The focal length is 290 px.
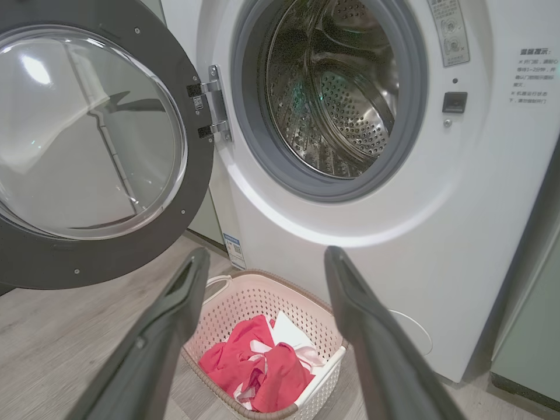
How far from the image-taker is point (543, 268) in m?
0.342

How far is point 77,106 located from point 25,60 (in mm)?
76

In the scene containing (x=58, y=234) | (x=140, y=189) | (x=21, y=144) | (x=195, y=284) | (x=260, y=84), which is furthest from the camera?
(x=260, y=84)

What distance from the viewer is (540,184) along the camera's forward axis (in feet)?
0.992

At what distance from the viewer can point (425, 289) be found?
1.462ft

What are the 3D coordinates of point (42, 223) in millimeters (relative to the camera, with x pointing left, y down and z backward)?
(348, 18, -392)

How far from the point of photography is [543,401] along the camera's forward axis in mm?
435

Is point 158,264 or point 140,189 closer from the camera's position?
point 140,189

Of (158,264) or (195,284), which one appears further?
(158,264)

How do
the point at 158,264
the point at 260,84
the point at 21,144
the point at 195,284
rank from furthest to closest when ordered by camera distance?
the point at 158,264 > the point at 260,84 > the point at 21,144 > the point at 195,284

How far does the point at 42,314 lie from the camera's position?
2.624ft

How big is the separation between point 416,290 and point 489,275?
11.0cm

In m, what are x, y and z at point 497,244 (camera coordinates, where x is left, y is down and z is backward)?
(-0.266, 0.043, -0.352)

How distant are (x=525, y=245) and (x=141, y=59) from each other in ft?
2.000

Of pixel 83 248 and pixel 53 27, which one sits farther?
pixel 83 248

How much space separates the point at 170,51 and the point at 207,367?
0.596 meters

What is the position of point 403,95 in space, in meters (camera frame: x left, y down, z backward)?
(-0.152, -0.140, -0.366)

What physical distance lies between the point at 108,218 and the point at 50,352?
52.6 cm

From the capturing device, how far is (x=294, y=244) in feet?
1.996

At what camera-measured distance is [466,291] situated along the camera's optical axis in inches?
15.88

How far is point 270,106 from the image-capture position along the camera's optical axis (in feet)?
2.011

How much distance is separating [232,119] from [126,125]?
20.3cm

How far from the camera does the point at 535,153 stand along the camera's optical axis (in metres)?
0.293
